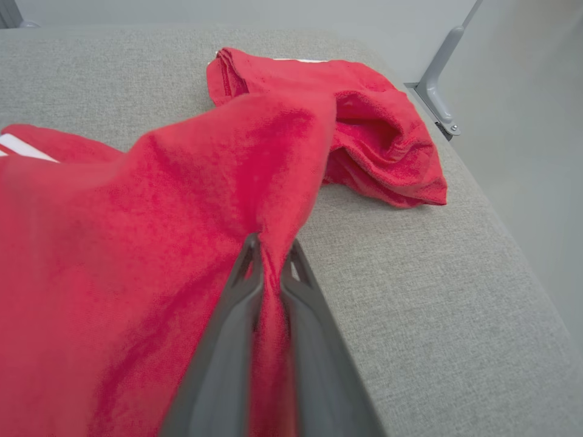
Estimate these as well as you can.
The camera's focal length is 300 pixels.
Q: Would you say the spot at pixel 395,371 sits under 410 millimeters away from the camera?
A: Yes
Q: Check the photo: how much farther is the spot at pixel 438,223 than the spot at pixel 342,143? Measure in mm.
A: Just about 58 millimeters.
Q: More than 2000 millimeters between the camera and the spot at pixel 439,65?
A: No
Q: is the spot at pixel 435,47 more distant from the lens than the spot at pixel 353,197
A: Yes
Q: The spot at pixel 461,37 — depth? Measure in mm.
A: Close to 810 millimeters.
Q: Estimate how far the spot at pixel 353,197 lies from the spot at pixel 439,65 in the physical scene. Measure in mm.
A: About 818 millimeters.
